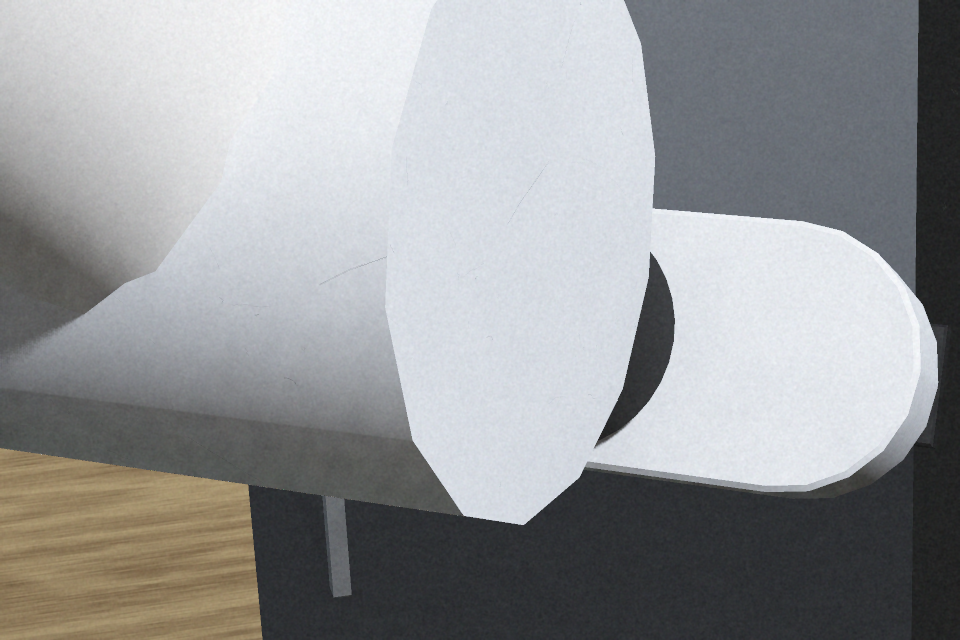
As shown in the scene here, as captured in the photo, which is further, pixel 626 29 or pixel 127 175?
pixel 626 29

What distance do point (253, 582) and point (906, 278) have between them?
10.956 feet

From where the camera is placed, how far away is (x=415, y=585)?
3.302m

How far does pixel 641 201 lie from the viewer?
0.254 m

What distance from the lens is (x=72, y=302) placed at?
214 mm

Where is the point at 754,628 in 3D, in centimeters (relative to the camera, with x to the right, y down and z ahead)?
(43.7, 49.1, 307.4)

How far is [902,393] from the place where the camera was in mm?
334

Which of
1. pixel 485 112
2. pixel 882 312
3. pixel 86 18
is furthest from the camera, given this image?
pixel 882 312

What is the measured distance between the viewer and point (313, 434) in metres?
0.211

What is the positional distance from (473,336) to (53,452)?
61mm

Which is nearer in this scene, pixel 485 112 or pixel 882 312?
pixel 485 112

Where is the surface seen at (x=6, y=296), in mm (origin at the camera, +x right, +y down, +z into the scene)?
(-54, -3, 221)

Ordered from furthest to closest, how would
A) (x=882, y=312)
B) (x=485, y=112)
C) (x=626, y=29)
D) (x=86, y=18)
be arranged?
(x=882, y=312)
(x=626, y=29)
(x=485, y=112)
(x=86, y=18)

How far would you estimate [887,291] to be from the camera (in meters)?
0.337

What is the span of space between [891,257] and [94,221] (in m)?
3.888

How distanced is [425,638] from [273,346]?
2.941m

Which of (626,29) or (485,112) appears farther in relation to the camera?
(626,29)

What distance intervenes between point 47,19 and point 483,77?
0.163 ft

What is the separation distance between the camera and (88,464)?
0.784 meters

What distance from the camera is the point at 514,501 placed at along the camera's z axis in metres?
0.227

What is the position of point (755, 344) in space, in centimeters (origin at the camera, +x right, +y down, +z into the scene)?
(4.9, 0.4, 34.4)

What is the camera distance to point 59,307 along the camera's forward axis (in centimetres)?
21.8

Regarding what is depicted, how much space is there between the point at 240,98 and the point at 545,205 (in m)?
0.043
